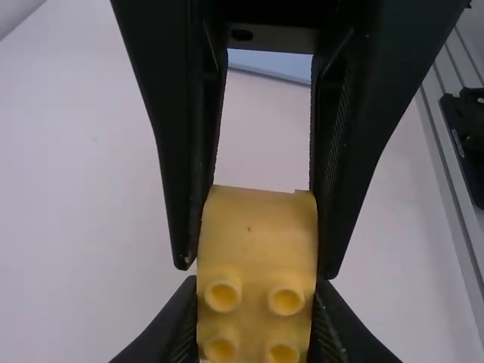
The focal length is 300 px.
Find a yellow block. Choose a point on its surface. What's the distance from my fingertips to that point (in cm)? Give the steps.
Where the fingertips would meet: pixel (250, 291), depth ≈ 9.5 cm
Yellow block: pixel (257, 238), depth ≈ 7.7 cm
Ahead = object depth - fingertip depth = 7.7 - 9.5 = -1.8 cm
Right of the fingertips ≈ 0.2 cm
Down from the fingertips ≈ -2.0 cm
Distance = √(ahead² + right² + down²) = √((-1.8)² + 0.2² + (-2.0)²) = 2.7 cm
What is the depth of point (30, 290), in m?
0.265
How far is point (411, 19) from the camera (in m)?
0.052
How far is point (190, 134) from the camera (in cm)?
6.3
